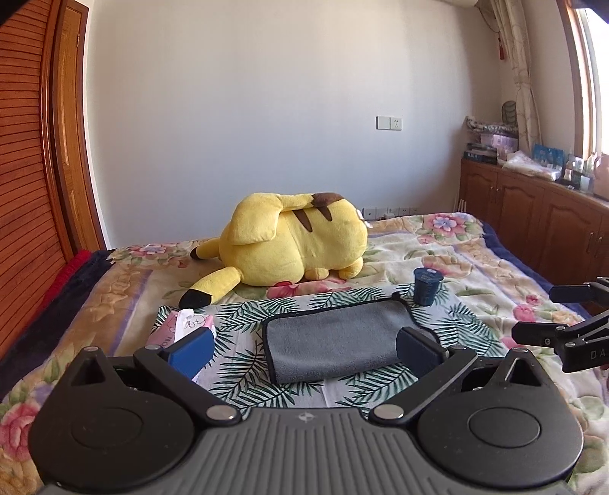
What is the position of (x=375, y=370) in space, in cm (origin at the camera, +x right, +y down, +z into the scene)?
(10.8, 17.0, 42.0)

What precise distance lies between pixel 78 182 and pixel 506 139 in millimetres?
2637

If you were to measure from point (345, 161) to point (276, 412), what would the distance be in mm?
1690

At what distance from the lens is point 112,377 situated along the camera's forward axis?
0.07 meters

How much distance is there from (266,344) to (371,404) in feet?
0.66

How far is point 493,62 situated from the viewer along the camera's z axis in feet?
4.39

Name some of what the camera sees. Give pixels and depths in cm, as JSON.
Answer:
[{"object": "yellow plush toy", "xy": [293, 239], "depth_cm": 68.8}]

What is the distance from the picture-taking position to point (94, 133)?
4.121ft

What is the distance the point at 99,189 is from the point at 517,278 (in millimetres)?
2176

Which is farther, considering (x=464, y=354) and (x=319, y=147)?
(x=319, y=147)

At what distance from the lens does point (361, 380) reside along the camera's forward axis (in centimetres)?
40.3

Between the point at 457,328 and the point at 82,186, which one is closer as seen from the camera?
the point at 457,328

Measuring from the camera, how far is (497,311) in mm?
563

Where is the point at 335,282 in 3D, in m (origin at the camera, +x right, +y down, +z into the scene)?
(0.070, 0.047, 0.722)

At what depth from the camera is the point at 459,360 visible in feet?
0.27

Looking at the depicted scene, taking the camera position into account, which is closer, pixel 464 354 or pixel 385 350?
pixel 464 354

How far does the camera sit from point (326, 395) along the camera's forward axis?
1.247 feet

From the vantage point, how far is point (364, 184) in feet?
5.52
